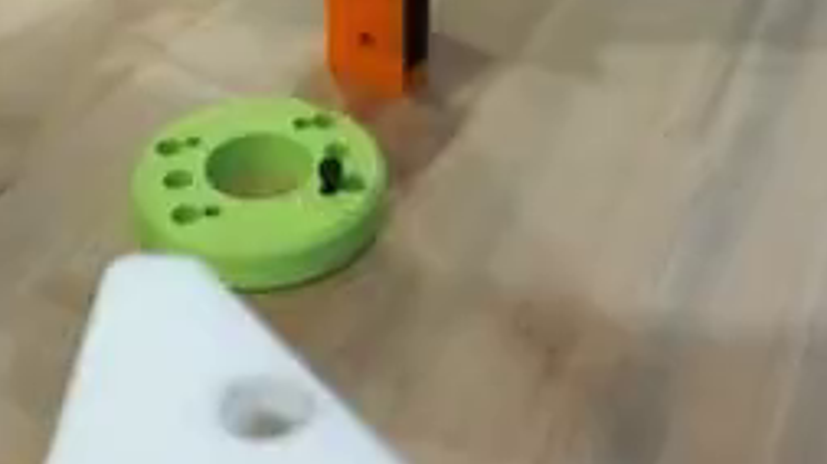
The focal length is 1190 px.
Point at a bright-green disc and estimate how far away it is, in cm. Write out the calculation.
Position in the image: (266, 181)
Edge pixels: (132, 194), (387, 194)
Size in the image = 387 − 132 = 255 px
Physical size ≈ 8.7 cm
Distance = focal length × physical size / size in the image = 1190 × 8.7 / 255 = 40.6 cm
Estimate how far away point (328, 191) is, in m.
0.41
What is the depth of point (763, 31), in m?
0.53
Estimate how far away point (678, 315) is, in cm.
39.2
